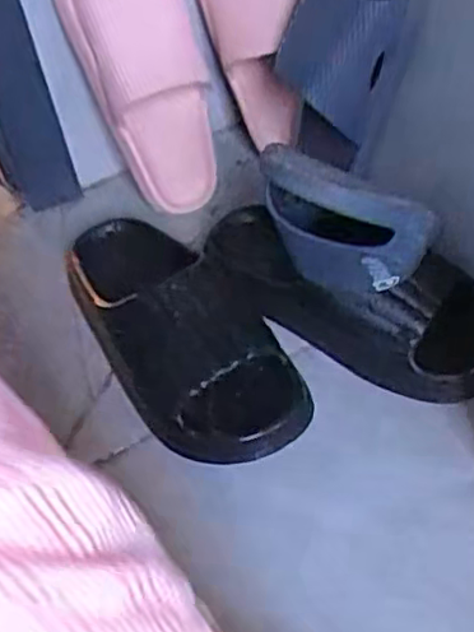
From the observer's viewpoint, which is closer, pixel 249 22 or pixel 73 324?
pixel 73 324

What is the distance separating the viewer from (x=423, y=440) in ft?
1.851

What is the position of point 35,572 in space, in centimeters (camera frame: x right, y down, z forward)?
(-7.0, 9.0, 26.3)

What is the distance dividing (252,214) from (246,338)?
166 millimetres

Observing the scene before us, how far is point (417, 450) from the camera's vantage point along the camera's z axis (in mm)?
560

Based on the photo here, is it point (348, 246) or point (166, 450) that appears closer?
point (348, 246)

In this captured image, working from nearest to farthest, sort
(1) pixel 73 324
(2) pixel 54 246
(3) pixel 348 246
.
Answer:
(3) pixel 348 246
(1) pixel 73 324
(2) pixel 54 246

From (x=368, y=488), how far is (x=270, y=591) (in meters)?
0.106

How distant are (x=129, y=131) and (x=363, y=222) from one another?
0.315 m

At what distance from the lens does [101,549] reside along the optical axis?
0.924 ft

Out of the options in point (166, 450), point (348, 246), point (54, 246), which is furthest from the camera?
point (54, 246)

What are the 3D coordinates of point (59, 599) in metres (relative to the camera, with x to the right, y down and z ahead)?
(-0.064, 0.102, 0.270)

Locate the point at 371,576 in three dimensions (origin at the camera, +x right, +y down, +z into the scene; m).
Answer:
(0.094, 0.184, 0.508)

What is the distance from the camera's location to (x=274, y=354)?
581mm

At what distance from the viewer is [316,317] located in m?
0.592

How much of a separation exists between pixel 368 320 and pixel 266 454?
12.9 centimetres

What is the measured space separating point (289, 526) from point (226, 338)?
5.95 inches

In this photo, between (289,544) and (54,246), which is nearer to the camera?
(289,544)

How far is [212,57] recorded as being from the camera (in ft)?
2.453

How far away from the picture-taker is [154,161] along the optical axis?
2.385ft

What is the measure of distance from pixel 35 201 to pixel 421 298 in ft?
1.339

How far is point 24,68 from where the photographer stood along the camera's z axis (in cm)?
68.9

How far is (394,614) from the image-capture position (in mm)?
488
